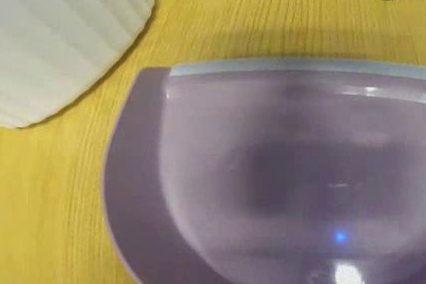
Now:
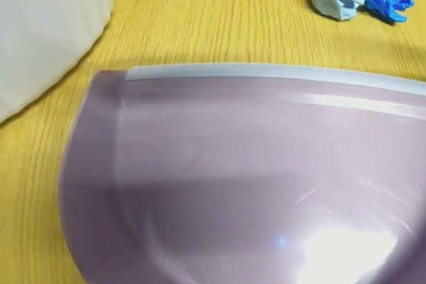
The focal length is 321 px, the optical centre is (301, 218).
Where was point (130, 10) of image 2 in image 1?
[174, 2]
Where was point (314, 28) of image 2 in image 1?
[359, 8]
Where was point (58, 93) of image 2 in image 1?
[107, 84]
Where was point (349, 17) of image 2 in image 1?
out of view
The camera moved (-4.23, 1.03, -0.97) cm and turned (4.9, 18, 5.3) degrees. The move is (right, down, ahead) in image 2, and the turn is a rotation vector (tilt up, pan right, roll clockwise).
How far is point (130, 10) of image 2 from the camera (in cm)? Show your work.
In image 1: (174, 2)
Lens distortion: too large to triangulate
Depth by eye ≈ 16.3 cm
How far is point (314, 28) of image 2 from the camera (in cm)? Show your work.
In image 1: (359, 8)
Lens distortion: too large to triangulate
Depth by eye ≈ 19.8 cm
